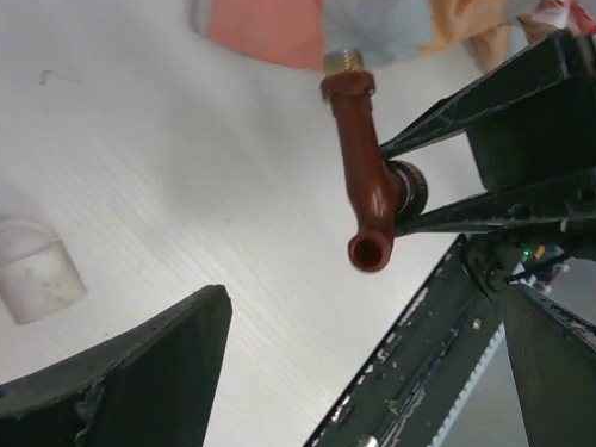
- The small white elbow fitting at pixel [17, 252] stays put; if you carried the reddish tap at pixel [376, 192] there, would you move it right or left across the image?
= left
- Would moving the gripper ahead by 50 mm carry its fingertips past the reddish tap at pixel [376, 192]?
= Nope.
